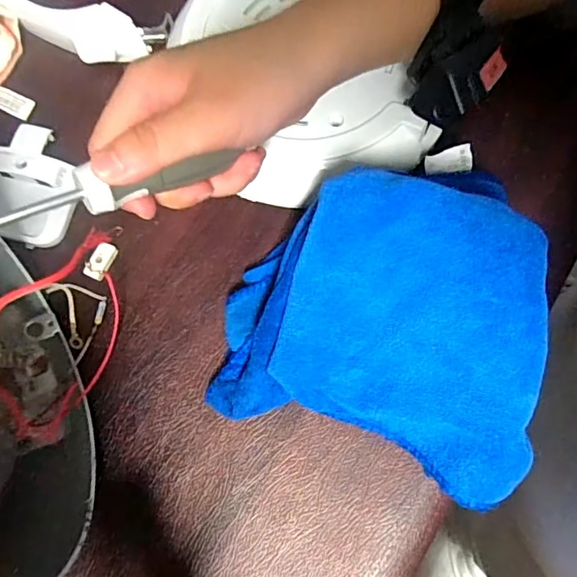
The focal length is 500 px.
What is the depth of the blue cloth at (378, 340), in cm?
28.4
